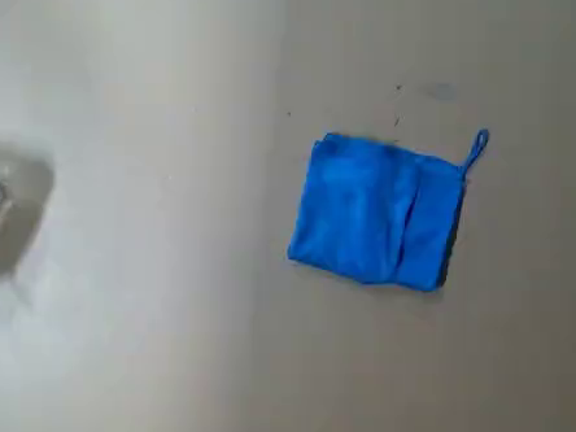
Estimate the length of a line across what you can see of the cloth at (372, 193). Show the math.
Real size ≈ 17.1 cm
Edge pixels: (306, 178), (459, 214)
Size in pixels = √((459 − 306)² + (214 − 178)²) = 157 px
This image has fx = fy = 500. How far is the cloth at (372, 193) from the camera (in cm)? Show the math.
Depth = focal length × real size / size in pixels = 500 × 17.1 / 157 = 54.5 cm
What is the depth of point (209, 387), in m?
0.60
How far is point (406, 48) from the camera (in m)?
0.53
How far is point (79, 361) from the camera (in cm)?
59.9
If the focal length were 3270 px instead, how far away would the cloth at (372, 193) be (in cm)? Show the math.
Depth = focal length × real size / size in pixels = 3270 × 17.1 / 157 = 356.2 cm
